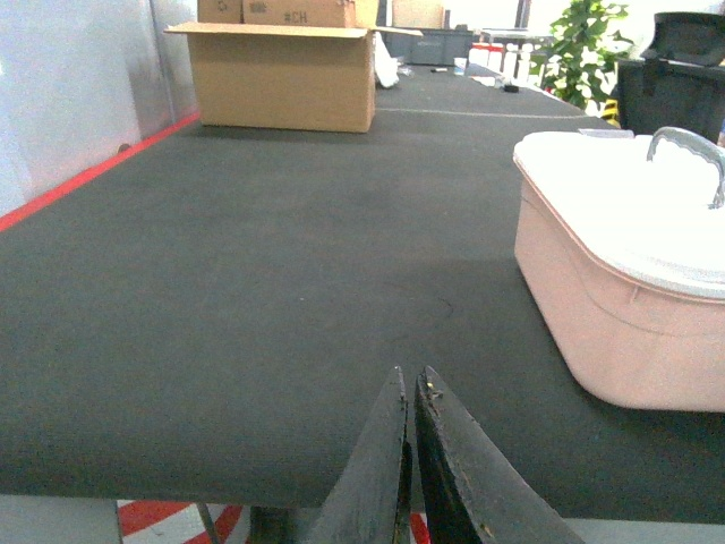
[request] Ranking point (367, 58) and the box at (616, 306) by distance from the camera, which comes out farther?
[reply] point (367, 58)
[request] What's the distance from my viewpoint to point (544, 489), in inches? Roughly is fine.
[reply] 13
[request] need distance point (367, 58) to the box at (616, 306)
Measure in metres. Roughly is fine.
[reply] 0.98
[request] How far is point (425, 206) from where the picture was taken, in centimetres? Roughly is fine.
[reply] 78
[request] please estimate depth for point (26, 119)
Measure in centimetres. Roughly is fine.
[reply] 75
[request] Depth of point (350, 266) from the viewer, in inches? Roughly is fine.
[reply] 23
